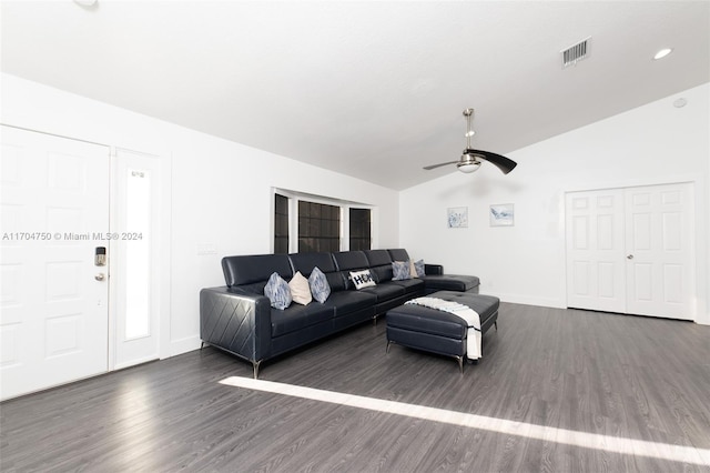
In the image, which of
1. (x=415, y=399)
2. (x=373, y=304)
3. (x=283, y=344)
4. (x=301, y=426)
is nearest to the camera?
(x=301, y=426)

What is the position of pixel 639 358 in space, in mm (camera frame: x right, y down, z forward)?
(2943, 1257, 3023)

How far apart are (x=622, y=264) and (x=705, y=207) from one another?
1.26 m

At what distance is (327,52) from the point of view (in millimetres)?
2398

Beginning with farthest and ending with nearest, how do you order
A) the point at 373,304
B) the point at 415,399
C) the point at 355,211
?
1. the point at 355,211
2. the point at 373,304
3. the point at 415,399

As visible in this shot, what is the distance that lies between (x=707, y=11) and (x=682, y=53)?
85cm

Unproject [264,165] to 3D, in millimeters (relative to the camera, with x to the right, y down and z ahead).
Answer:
(-1249, -973, 4039)

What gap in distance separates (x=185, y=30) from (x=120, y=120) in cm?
135

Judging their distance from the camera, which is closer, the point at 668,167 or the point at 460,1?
the point at 460,1

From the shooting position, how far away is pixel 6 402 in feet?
7.19

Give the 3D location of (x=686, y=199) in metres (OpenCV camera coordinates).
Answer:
(5.01, -0.56, 4.42)

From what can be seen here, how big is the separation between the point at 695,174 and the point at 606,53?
2812 millimetres

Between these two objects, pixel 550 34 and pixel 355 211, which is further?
pixel 355 211

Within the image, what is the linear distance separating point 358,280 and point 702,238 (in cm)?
509

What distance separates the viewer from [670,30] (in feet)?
9.66

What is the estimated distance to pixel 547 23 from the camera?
8.29 ft

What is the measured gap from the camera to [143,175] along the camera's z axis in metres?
2.98

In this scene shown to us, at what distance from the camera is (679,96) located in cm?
439

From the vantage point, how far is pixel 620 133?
481cm

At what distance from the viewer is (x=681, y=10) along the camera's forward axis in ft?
8.82

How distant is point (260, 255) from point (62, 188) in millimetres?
1867

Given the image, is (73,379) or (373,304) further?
(373,304)

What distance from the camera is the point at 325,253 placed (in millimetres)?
4590
